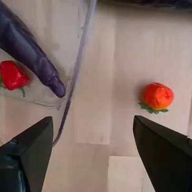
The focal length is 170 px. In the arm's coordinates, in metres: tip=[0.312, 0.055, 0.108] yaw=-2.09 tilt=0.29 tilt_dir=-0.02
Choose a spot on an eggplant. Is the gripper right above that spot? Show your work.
Eggplant: pixel (8, 34)
Going straight down, the gripper lands at: (96, 101)
Offset right in the image ≈ -0.092 m
Offset up in the image ≈ 0.076 m
Image right, in the arm's axes = (cos(yaw), sin(yaw)) = (cos(-2.09), sin(-2.09)) = (-0.496, -0.868)
Image up, in the arm's axes = (-sin(yaw), cos(yaw)) = (0.868, -0.496)
Move = offset right × image right + offset up × image up = -0.092 × (-0.496, -0.868) + 0.076 × (0.868, -0.496) = (0.112, 0.042) m
Goal = tip + move = (0.312, 0.055) + (0.112, 0.042) = (0.424, 0.097) m
Distance to move = √(0.112² + 0.042²) = 0.120 m
Lined up (within 0.02 m)? 0.120 ≥ 0.02, so no
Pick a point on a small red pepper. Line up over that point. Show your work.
Small red pepper: pixel (13, 76)
Going straight down, the gripper lands at: (96, 101)
Offset right in the image ≈ -0.098 m
Offset up in the image ≈ 0.032 m
Image right, in the arm's axes = (cos(yaw), sin(yaw)) = (cos(-2.09), sin(-2.09)) = (-0.496, -0.868)
Image up, in the arm's axes = (-sin(yaw), cos(yaw)) = (0.868, -0.496)
Move = offset right × image right + offset up × image up = -0.098 × (-0.496, -0.868) + 0.032 × (0.868, -0.496) = (0.076, 0.069) m
Goal = tip + move = (0.312, 0.055) + (0.076, 0.069) = (0.388, 0.124) m
Distance to move = √(0.076² + 0.069²) = 0.103 m
Lined up to begin with (within 0.02 m)? 0.103 ≥ 0.02, so no
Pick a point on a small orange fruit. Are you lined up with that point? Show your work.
Small orange fruit: pixel (157, 96)
Going straight down, the gripper lands at: (96, 101)
Offset right in the image ≈ 0.066 m
Offset up in the image ≈ 0.011 m
Image right, in the arm's axes = (cos(yaw), sin(yaw)) = (cos(-2.09), sin(-2.09)) = (-0.496, -0.868)
Image up, in the arm's axes = (-sin(yaw), cos(yaw)) = (0.868, -0.496)
Move = offset right × image right + offset up × image up = 0.066 × (-0.496, -0.868) + 0.011 × (0.868, -0.496) = (-0.023, -0.063) m
Goal = tip + move = (0.312, 0.055) + (-0.023, -0.063) = (0.289, -0.008) m
Distance to move = √((-0.023)² + (-0.063)²) = 0.067 m
Lined up (within 0.02 m)? 0.067 ≥ 0.02, so no
